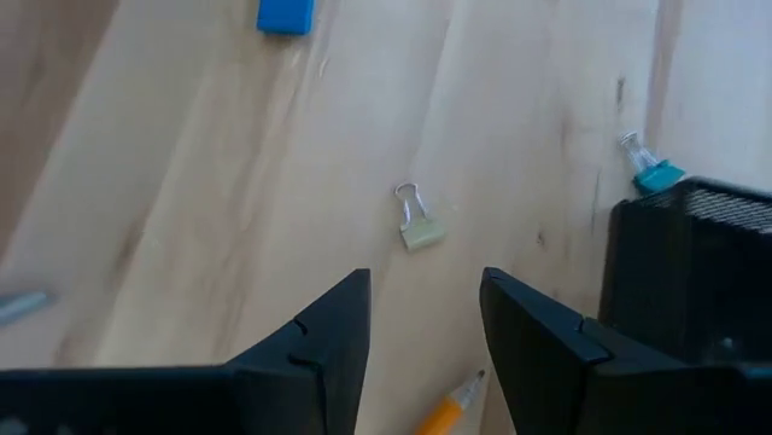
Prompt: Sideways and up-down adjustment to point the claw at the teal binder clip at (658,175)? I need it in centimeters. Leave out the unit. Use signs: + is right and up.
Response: (9.1, 1.8)

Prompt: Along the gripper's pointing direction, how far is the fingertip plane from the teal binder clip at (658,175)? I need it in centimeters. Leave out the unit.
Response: 5.1

